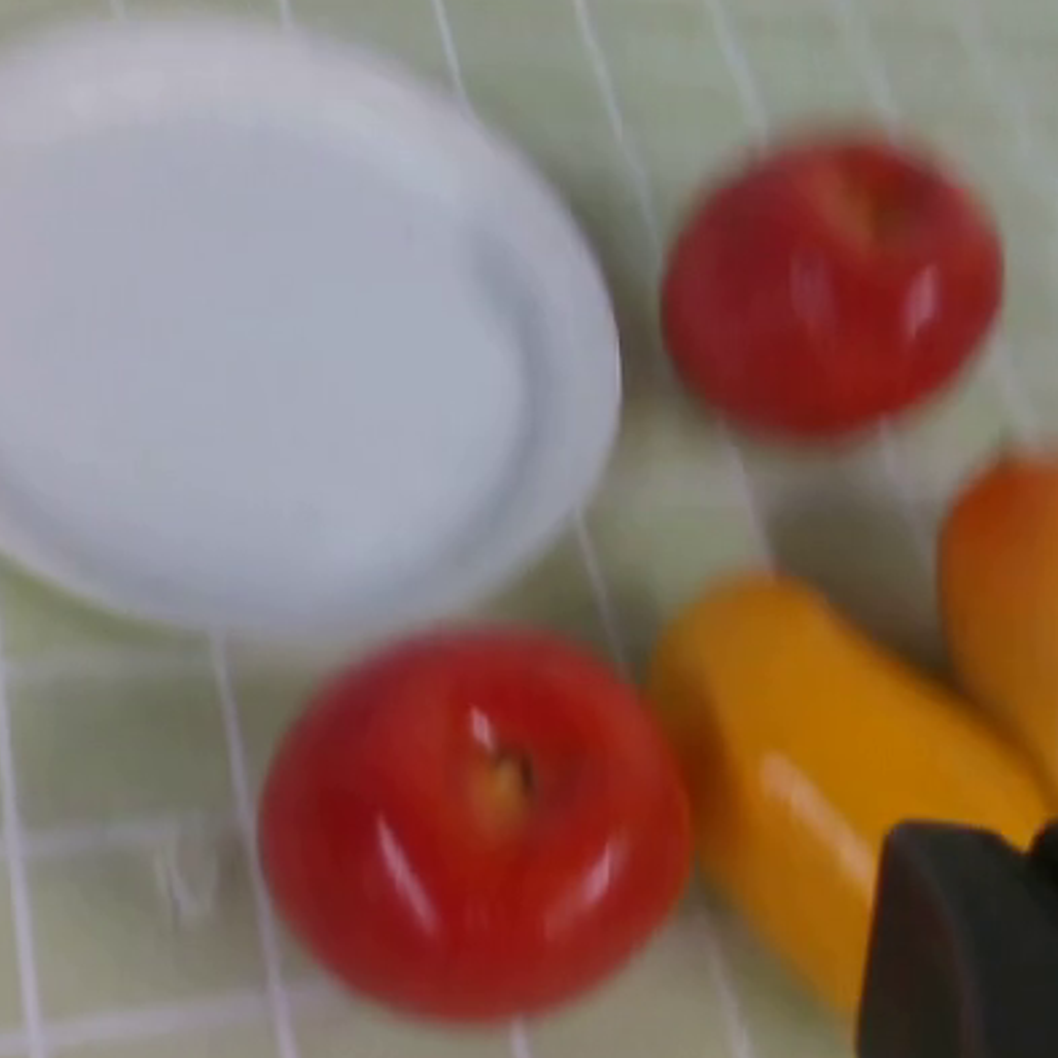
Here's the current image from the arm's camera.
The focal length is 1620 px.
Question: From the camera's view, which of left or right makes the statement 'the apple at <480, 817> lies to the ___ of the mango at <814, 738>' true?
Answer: left

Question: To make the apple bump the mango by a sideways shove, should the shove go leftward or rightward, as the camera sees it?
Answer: rightward

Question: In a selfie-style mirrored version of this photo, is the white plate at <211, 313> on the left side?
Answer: no

